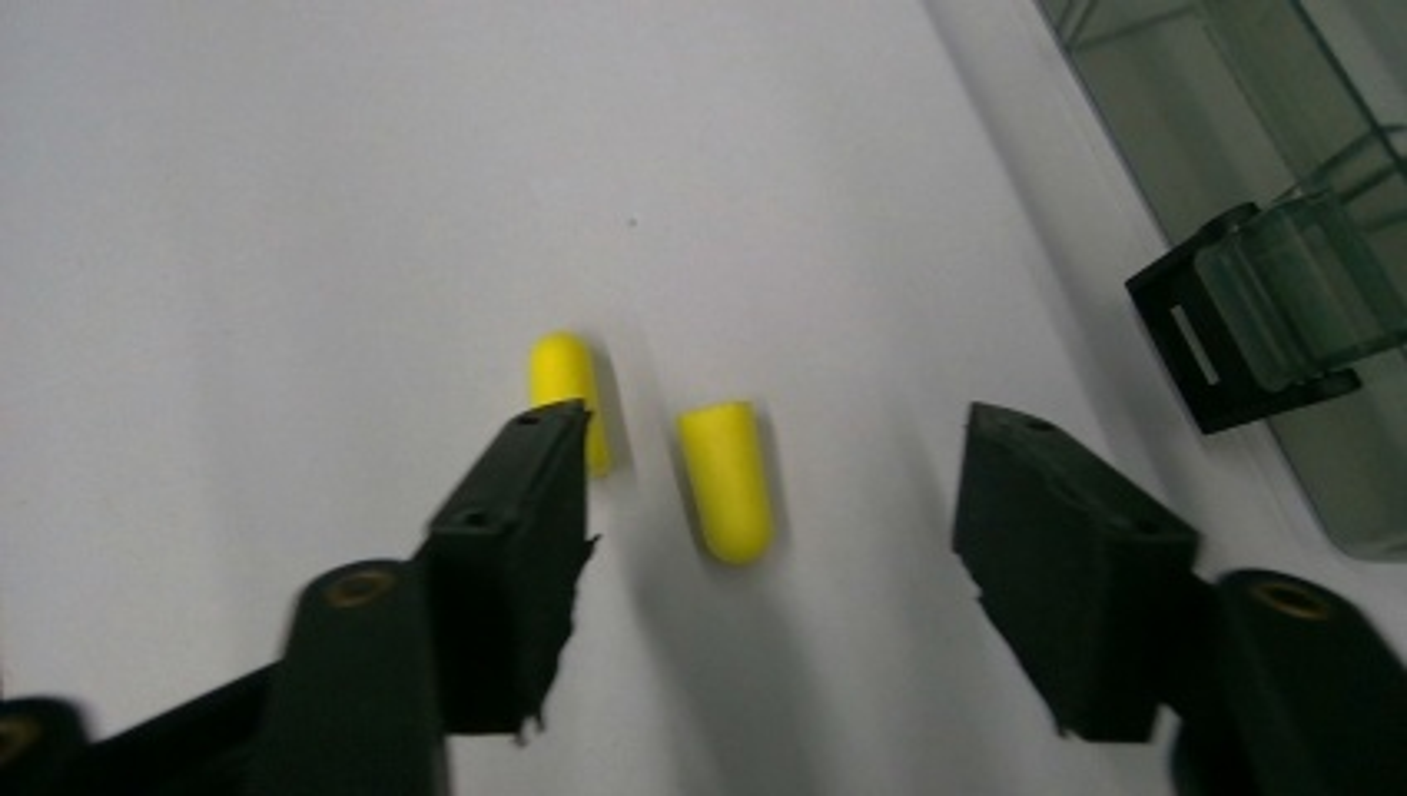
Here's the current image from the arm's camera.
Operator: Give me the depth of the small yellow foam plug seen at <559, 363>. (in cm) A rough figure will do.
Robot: Approx. 12 cm
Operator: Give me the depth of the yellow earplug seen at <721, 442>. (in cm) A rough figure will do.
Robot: Approx. 11 cm
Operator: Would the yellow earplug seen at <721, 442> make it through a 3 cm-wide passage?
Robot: Yes
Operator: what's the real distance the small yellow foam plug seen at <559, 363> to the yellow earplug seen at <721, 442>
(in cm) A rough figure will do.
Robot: Approx. 3 cm
